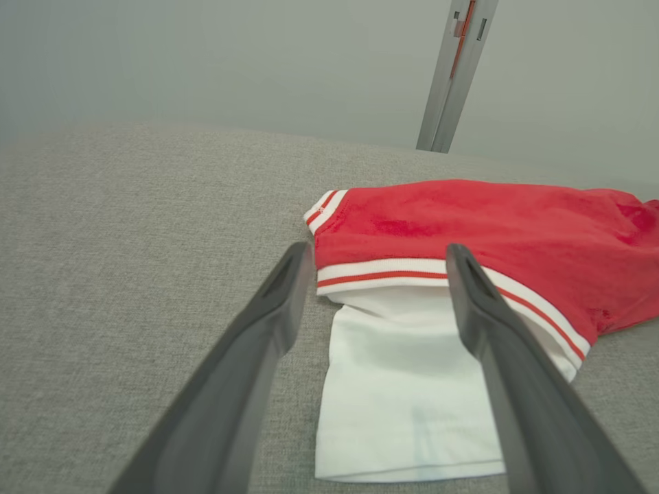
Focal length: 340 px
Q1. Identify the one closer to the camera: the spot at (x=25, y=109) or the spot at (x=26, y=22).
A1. the spot at (x=26, y=22)

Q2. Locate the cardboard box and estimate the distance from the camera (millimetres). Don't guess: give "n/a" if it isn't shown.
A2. n/a

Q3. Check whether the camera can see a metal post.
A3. yes

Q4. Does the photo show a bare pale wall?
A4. yes

